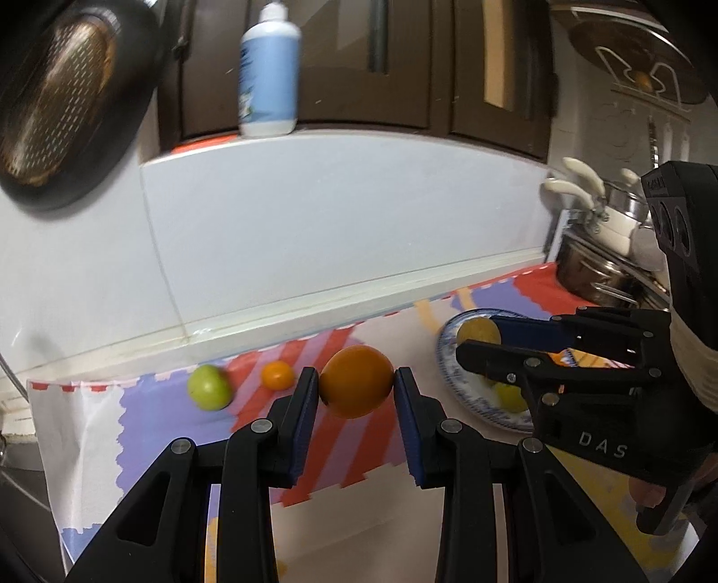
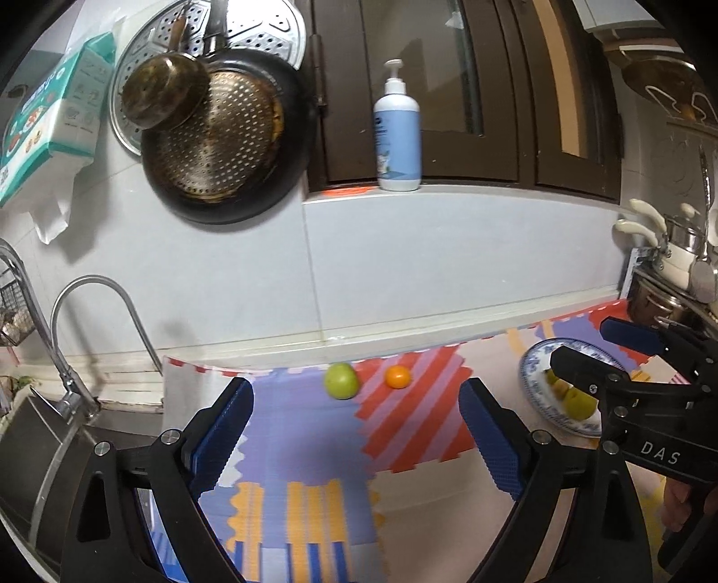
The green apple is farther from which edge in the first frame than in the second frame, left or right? right
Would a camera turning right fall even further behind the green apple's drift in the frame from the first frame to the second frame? no
